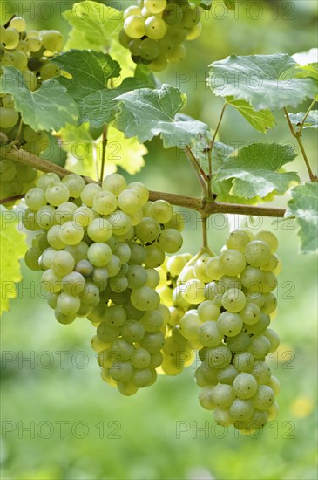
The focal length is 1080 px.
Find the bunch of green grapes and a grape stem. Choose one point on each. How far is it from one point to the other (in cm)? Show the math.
Bunch of green grapes: at (104, 267), depth ≈ 63.2 cm
Grape stem: at (104, 150), depth ≈ 73.6 cm
Gap across the image ≈ 7.7 cm
Depth gap = 73.6 − 63.2 = 10.4 cm
Distance = √(gap across the image² + depth gap²) = √(7.7² + 10.4²) = 12.9 cm
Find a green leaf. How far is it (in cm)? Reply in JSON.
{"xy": [260, 80], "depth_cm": 67.6}
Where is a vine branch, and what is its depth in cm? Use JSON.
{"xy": [301, 143], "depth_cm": 70.0}
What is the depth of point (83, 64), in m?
0.749
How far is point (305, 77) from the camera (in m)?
0.674
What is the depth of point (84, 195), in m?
0.657
